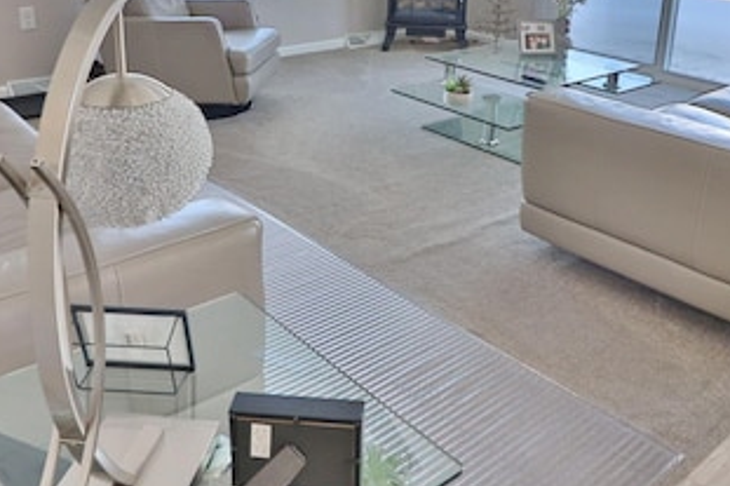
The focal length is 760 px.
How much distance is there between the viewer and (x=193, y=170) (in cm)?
97

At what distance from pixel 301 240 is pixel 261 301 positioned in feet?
4.02

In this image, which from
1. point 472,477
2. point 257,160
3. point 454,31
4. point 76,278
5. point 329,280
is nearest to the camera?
point 76,278

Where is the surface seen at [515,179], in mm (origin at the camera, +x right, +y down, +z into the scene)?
(692, -296, 3466)

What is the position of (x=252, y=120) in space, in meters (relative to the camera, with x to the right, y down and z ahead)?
(-0.62, -0.68, 4.21)

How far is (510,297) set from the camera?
256 cm

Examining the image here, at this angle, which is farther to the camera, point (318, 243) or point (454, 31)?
point (454, 31)

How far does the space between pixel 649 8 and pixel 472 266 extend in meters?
3.28

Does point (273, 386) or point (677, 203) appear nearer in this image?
point (273, 386)

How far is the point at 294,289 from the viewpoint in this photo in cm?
261

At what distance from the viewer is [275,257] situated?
281 cm

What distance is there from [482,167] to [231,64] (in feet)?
4.86

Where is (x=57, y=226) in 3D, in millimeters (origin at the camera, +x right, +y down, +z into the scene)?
(-334, -21, 856)

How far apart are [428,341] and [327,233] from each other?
80 cm

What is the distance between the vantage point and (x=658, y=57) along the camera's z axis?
5.06 m

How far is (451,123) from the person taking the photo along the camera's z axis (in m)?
4.12

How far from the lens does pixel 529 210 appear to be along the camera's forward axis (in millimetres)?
2740

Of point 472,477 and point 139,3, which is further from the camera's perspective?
point 139,3

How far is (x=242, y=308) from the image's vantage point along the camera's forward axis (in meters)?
1.61

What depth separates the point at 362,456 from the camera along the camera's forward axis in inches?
48.8

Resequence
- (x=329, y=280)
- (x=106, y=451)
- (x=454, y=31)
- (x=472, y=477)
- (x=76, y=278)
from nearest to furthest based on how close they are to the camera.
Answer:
(x=106, y=451), (x=76, y=278), (x=472, y=477), (x=329, y=280), (x=454, y=31)

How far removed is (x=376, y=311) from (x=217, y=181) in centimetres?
123

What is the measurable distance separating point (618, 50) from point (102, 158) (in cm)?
509
